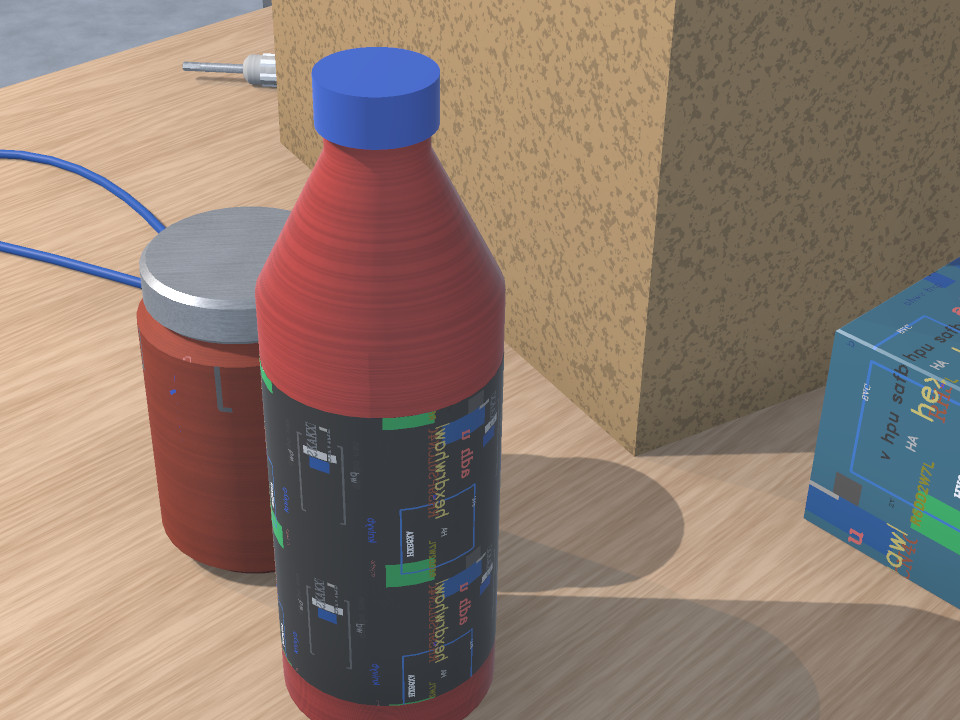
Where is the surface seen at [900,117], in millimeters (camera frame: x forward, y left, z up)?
(537, -148, 85)

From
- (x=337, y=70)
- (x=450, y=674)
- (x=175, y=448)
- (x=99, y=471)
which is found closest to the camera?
(x=337, y=70)

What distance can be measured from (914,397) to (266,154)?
1.273 feet

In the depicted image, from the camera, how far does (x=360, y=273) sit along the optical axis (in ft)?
1.182

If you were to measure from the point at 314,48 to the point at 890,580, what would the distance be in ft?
1.176

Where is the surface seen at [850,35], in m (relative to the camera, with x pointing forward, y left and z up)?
(0.503, -0.122, 0.107)

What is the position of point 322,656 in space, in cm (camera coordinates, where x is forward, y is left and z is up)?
(42.3, 4.4, -8.2)

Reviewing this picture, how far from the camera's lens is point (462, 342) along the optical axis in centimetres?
37.0

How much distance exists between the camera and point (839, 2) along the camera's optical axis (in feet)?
1.619

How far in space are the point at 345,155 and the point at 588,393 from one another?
23.0cm

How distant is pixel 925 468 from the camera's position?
474 millimetres

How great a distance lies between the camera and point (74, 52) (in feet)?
8.205

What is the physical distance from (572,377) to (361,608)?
0.188 meters

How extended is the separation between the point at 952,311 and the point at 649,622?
0.456 ft

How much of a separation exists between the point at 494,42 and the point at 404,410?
224 mm

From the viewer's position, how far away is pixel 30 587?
48.8cm

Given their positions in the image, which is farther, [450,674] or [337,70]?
[450,674]

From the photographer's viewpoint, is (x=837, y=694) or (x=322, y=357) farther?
(x=837, y=694)

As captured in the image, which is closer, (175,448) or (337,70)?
(337,70)

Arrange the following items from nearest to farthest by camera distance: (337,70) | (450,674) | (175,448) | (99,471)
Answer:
1. (337,70)
2. (450,674)
3. (175,448)
4. (99,471)

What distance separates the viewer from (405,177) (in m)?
0.359

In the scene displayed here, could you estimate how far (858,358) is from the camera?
0.477 m

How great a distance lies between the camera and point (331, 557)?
15.78 inches
